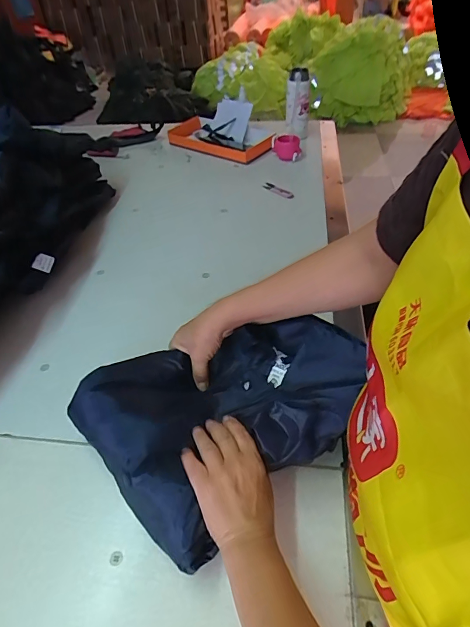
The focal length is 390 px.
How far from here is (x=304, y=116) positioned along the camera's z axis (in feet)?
3.838

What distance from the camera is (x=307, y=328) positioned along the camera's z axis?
19.00 inches

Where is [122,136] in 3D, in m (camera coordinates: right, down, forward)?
(-0.367, -0.581, 1.272)

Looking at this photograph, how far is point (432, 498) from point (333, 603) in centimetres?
26.5

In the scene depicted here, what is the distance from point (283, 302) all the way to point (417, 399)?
26.1 cm

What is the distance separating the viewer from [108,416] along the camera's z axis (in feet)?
1.484

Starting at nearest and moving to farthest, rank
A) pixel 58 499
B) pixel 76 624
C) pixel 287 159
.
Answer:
pixel 76 624, pixel 58 499, pixel 287 159

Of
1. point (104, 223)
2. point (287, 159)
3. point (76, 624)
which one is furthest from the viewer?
point (287, 159)

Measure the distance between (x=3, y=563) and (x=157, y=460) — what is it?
211mm

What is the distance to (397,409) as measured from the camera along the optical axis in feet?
0.833

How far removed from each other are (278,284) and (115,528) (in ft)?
1.120

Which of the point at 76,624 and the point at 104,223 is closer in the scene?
the point at 76,624

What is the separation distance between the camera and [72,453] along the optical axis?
518 mm

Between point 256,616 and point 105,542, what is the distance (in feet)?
0.693

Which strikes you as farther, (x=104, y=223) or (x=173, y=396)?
(x=104, y=223)

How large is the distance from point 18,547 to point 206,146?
3.499 ft

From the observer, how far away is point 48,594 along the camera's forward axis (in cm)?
40.5

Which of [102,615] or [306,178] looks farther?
[306,178]

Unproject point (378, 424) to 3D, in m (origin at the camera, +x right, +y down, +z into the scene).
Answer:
(0.106, 0.081, 0.286)

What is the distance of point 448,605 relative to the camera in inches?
7.58

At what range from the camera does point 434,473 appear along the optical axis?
0.209 meters

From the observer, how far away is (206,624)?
1.258 feet

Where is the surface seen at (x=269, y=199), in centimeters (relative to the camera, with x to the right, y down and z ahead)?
(9.0, -29.5, 100.8)
